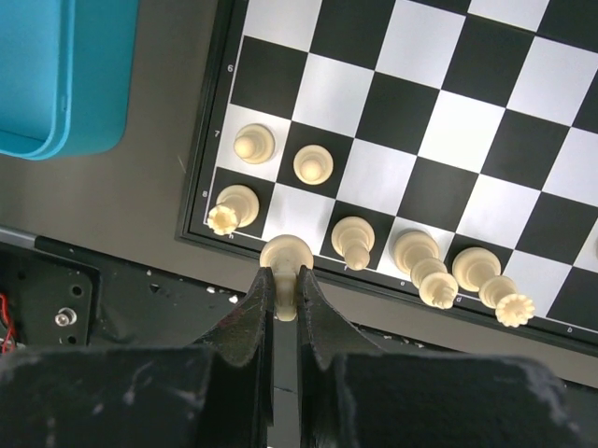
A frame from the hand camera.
The photo places pixel [195, 35] at a depth of 209 mm.
Pixel [92, 285] lies at a distance from pixel [523, 277] of about 276 mm.
The estimated depth of pixel [373, 154] from the camera is 200 mm.
The camera depth at pixel [523, 277] is 212 mm.
In the depth comparison of pixel [288, 137] and pixel [92, 285], the closer one is pixel [288, 137].
